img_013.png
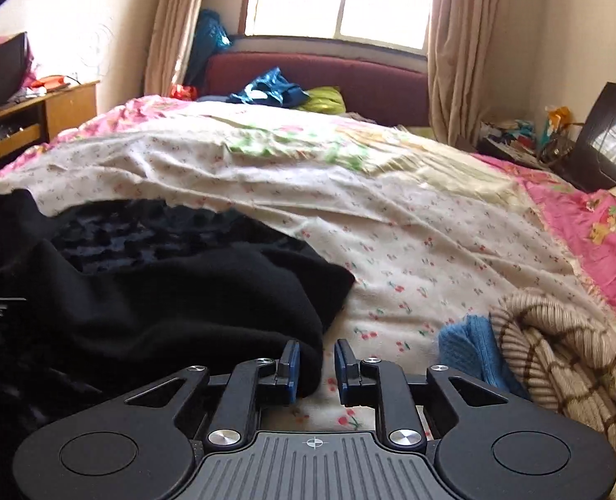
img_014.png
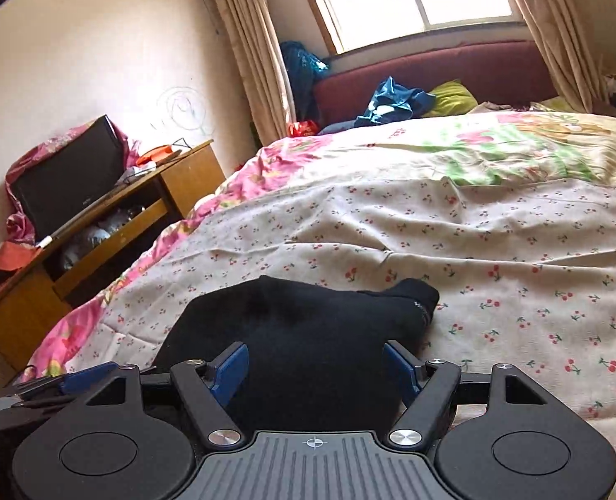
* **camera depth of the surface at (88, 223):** 1.0 meters
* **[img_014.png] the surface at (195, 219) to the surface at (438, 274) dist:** 0.6 meters
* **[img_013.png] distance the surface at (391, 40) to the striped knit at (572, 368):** 2.3 meters
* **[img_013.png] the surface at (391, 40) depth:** 1.8 meters
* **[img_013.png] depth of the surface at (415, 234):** 0.4 meters
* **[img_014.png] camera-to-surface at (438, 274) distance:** 0.3 meters
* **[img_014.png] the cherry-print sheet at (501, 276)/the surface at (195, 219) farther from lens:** the surface at (195, 219)
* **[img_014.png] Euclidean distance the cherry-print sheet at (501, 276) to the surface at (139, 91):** 2.0 meters
